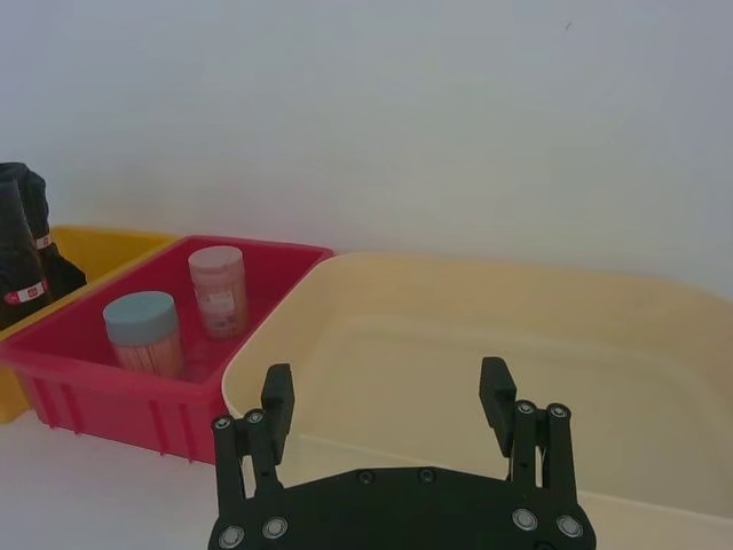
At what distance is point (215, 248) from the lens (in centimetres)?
44.2

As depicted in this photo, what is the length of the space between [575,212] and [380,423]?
0.842 feet

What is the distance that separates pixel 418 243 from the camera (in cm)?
46.7

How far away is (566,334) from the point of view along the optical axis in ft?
1.414

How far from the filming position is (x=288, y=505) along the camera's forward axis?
106 millimetres

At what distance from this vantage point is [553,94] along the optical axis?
374 mm

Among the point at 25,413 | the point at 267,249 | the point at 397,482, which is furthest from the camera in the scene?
the point at 267,249

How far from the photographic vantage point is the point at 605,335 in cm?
42.1

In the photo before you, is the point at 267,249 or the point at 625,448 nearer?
the point at 625,448

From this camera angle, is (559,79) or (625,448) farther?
(559,79)

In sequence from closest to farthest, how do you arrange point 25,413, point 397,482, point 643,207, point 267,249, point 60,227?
point 397,482, point 25,413, point 643,207, point 267,249, point 60,227

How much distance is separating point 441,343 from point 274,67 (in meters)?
0.311

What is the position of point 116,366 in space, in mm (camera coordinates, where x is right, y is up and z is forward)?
(-227, -82, 403)

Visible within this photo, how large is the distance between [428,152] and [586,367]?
0.798ft

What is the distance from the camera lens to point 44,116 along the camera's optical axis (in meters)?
0.514

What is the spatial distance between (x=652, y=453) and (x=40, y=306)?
489 mm

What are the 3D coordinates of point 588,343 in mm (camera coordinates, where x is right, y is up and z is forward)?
(208, -64, 425)

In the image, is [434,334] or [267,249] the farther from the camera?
[267,249]

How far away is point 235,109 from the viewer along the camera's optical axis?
1.492 ft

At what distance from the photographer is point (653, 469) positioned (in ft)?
1.007

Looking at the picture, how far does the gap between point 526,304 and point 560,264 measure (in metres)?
0.051

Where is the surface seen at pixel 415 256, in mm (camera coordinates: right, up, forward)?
(46, 19, 446)

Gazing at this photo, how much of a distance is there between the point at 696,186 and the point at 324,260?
0.327 metres
